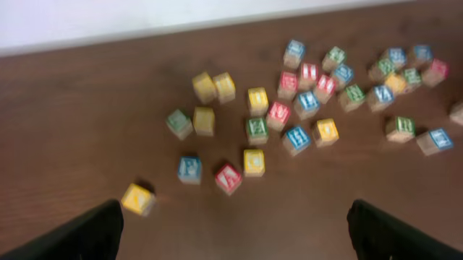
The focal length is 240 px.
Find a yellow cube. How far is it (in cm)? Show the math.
Pixel: (255, 162)
Edge pixels: (254, 149), (254, 175)
Size in the image = 175 - 149 = 26 px
Physical size ≈ 4.1 cm
Distance = focal length * physical size / size in the image = 240 * 4.1 / 26 = 37.8 cm
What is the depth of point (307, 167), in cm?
39.1
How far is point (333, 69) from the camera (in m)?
0.458
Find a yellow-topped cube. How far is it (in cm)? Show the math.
Pixel: (205, 116)
Edge pixels: (204, 107), (204, 134)
Size in the image = 134 - 107 = 27 px
Physical size ≈ 4.5 cm
Distance = focal length * physical size / size in the image = 240 * 4.5 / 27 = 40.0 cm
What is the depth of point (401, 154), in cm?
40.6
